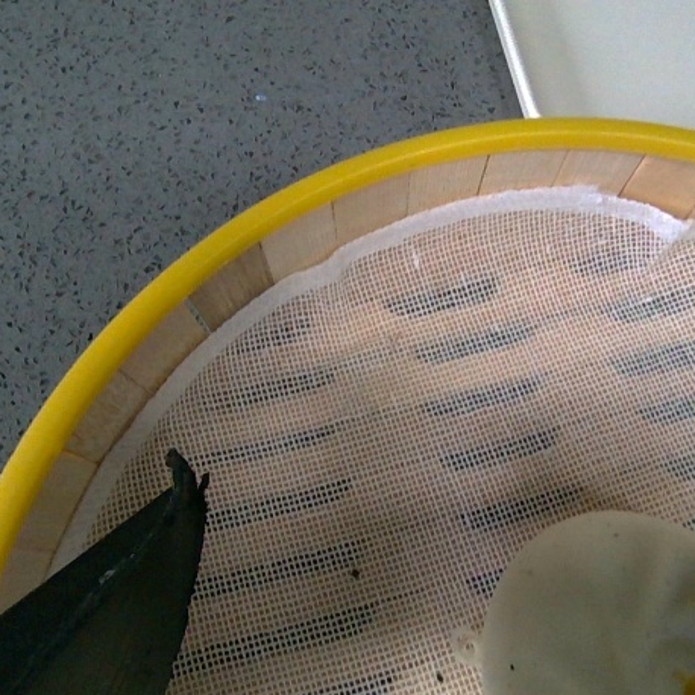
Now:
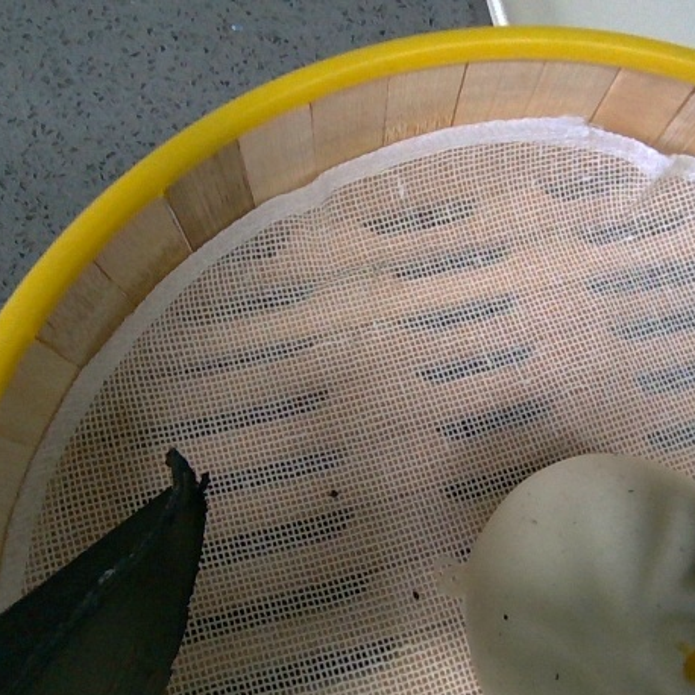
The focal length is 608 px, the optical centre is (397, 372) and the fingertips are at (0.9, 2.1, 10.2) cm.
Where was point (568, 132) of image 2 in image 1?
[582, 199]
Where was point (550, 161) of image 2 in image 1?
[564, 227]
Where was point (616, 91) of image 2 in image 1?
[642, 174]
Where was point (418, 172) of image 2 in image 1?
[432, 242]
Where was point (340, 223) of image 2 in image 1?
[356, 295]
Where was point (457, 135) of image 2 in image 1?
[470, 206]
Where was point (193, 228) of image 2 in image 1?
[215, 319]
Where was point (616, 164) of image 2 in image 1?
[632, 228]
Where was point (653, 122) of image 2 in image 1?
[680, 201]
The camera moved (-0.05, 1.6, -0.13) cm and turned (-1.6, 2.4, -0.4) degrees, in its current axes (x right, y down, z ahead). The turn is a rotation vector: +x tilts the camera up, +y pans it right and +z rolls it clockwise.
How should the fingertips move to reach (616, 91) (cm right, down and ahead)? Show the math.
Match in image 1: (642, 174)
Lens distortion: small
With the camera's turn undone = (642, 174) rotated by (1.6, -2.4, 0.4) degrees = (616, 160)
Shift in y = 160 - 91 = 69 px
Pixels from centre = 160 - 372 = -212 px
Depth = (focal length * move down - pixels from centre * move ahead) / shift = (608 * 1.6 - (-212) * (-0.13)) / 69 = (972.8 - 27.56) / 69 = 945.24 / 69 = 13.7 cm
Right of the camera = (x - centre x) * depth / focal length = (616 - 397) * 13.7 / 608 = 4.9 cm
Down from the camera = (y - centre y) * depth / focal length = (91 - 372) * 13.7 / 608 = -6.3 cm
From the fingertips = (right, down, depth) - fingertips = (4.9, -6.3, 13.7) - (0.9, 2.1, 10.2) = (4.0, -8.4, 3.5) cm
If I closed now, would that point be between the fingertips? no
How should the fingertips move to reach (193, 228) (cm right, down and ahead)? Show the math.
Match in image 1: (215, 319)
Lens distortion: small
With the camera's turn undone = (215, 319) rotated by (1.6, -2.4, 0.4) degrees = (187, 300)
Shift in y = 300 - 228 = 72 px
Pixels from centre = 300 - 372 = -72 px
Depth = (focal length * move down - pixels from centre * move ahead) / shift = (608 * 1.6 - (-72) * (-0.13)) / 72 = (972.8 - 9.36) / 72 = 963.44 / 72 = 13.4 cm
Right of the camera = (x - centre x) * depth / focal length = (193 - 397) * 13.4 / 608 = -4.5 cm
Down from the camera = (y - centre y) * depth / focal length = (228 - 372) * 13.4 / 608 = -3.2 cm
From the fingertips = (right, down, depth) - fingertips = (-4.5, -3.2, 13.4) - (0.9, 2.1, 10.2) = (-5.4, -5.3, 3.2) cm
If I closed now, would that point be between the fingertips? no
